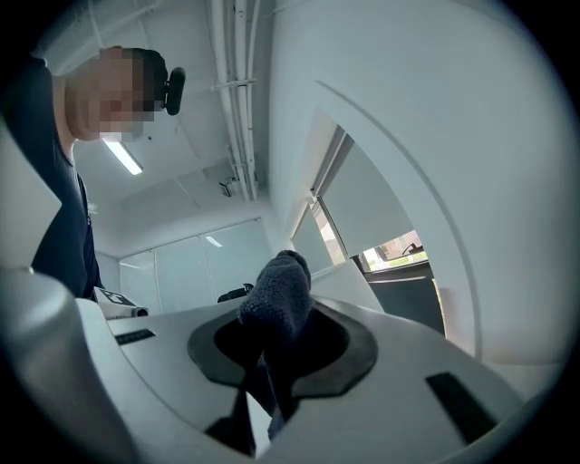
What distance is there between pixel (251, 184) and pixel (223, 177)? [centimeters] A rough figure will do. Don't use digits.
Answer: One hundred twelve centimetres.
Compare pixel (191, 226) with pixel (391, 193): which one is closer to the camera?
Answer: Pixel (391, 193).
Looking at this photo, what's the depth of pixel (211, 246)? [centimeters] A rough figure will do. Don't use digits.
Answer: Two hundred fifty-one centimetres.
hey which is further back, pixel (223, 177) or pixel (329, 213)
Answer: Pixel (223, 177).
How far off is pixel (294, 176) from whoever took this picture? [centimeters] A rough figure will do. Don't use digits.
Answer: One hundred ten centimetres.
